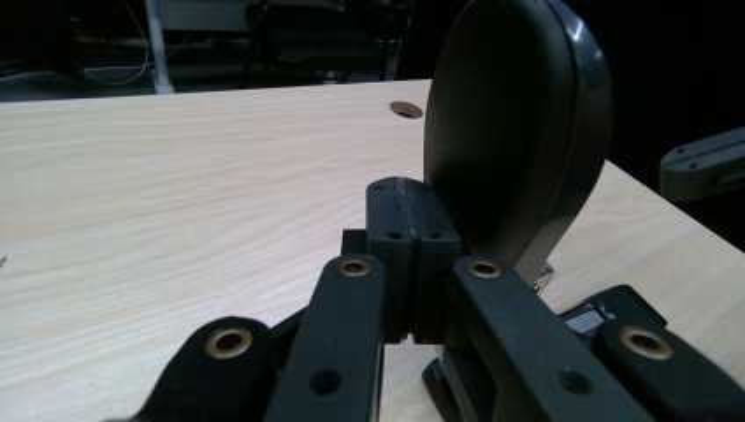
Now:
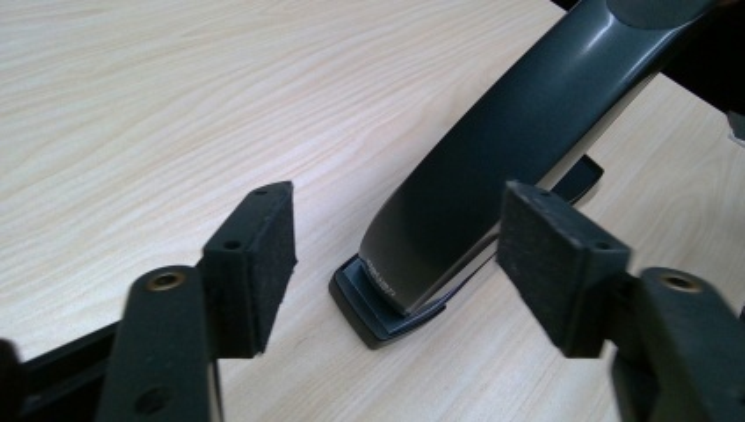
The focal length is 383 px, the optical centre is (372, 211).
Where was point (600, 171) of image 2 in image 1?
[664, 322]
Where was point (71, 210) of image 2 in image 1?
[242, 276]
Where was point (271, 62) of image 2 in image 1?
hidden
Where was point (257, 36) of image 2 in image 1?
[378, 168]
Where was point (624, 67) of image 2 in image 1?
moved
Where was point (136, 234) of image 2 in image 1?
[283, 303]
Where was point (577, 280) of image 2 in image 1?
on the gripper
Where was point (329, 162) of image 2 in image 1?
hidden
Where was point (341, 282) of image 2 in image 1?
[435, 371]
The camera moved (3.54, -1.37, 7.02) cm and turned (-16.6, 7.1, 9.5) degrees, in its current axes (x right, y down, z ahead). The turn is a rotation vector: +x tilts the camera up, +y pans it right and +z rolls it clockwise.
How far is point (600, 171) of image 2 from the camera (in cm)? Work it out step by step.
Match in image 1: (664, 322)
Lens distortion: small
Corrected for the turn = (664, 322) rotated by (16.6, -7.1, -9.5) degrees = (594, 164)
Shift in y = 164 - 171 = -7 px, too small to triangulate
Depth by eye ≈ 28.9 cm
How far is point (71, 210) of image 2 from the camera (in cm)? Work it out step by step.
Match in image 1: (242, 276)
Lens distortion: small
Corrected for the turn = (242, 276) rotated by (16.6, -7.1, -9.5) degrees = (193, 190)
Shift in x = 193 - 71 = 122 px
Pixels from centre = 193 - 372 = -179 px
Depth = (focal length × move right - pixels from centre × move ahead) / shift = (383 × 3.54 - (-179) × 7.02) / 122 = (1355.82 - (-1256.58)) / 122 = 2612.4 / 122 = 21.4 cm
